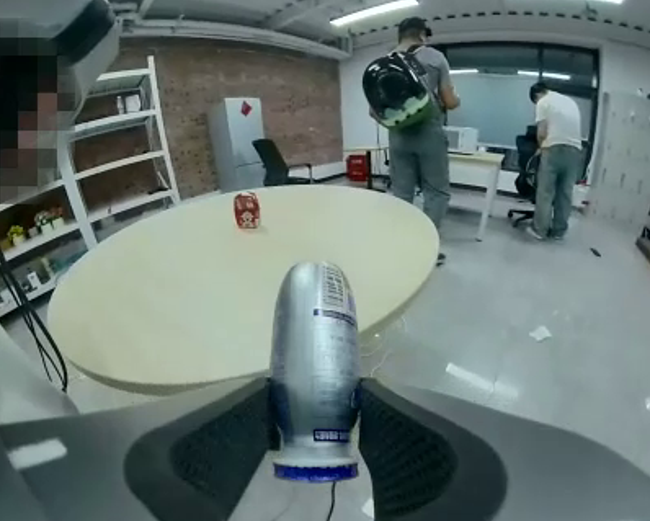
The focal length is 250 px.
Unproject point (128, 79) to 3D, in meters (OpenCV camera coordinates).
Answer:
(-1.916, -1.782, 1.669)

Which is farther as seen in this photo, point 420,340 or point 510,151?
point 510,151

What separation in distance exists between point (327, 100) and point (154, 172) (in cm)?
355.5

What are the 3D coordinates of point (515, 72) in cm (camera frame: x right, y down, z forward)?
(308.6, -301.6, 279.6)

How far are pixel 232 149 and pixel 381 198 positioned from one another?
2.593m

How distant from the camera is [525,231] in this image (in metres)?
2.284

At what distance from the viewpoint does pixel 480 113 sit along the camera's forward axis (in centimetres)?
345.4

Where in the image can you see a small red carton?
(249, 209)

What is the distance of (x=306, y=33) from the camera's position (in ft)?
11.286

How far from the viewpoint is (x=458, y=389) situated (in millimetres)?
910

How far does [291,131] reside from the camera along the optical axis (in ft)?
13.194

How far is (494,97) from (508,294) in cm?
381.1

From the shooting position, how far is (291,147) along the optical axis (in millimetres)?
4119

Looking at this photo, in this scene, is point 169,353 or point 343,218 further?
point 343,218

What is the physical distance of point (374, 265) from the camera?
0.418 m

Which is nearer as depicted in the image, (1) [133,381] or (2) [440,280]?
(1) [133,381]

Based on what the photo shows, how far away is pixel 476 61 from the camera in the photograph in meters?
3.103

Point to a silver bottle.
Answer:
(314,342)

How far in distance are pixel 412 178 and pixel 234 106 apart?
2.276 m
